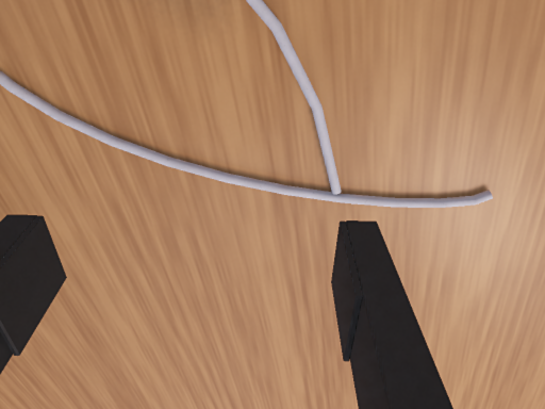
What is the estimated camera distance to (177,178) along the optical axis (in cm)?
16.6

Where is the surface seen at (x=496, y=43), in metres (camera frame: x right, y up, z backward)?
(0.074, 0.053, -0.132)

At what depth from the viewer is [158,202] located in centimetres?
17.3

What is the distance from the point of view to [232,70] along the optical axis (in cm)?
14.0

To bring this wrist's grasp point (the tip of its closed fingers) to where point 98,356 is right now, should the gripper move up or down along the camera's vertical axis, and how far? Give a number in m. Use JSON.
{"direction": "down", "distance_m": 0.080}

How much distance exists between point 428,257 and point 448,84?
0.08m

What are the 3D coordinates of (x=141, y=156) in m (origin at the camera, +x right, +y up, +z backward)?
(-0.051, 0.019, -0.156)

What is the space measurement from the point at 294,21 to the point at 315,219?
81mm

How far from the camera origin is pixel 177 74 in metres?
0.14

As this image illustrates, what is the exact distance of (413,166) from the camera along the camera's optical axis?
159mm

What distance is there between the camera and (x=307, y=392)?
25.3cm

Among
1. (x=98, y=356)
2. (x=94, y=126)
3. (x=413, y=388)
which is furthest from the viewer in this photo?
(x=98, y=356)

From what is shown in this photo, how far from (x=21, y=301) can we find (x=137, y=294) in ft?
0.43

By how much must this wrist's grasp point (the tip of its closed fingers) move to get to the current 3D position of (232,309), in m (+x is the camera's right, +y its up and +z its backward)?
(-0.003, -0.045, -0.118)

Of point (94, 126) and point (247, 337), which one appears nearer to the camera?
point (94, 126)

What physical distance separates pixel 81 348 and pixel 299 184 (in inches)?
6.66

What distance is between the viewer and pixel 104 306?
21.2cm

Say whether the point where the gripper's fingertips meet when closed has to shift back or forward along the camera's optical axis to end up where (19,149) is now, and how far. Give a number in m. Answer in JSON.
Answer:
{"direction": "forward", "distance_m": 0.068}

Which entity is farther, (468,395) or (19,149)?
(468,395)

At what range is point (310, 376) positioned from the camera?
0.24 metres

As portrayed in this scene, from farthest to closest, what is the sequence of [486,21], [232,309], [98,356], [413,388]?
[98,356]
[232,309]
[486,21]
[413,388]

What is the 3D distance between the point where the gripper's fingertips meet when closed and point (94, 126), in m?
0.09

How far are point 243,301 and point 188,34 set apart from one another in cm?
13.1

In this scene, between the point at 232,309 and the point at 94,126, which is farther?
the point at 232,309

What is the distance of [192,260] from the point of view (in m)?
0.19

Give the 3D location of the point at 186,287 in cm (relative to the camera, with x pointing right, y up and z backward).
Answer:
(-4.3, -4.2, -20.2)

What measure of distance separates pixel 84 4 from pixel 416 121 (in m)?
0.12
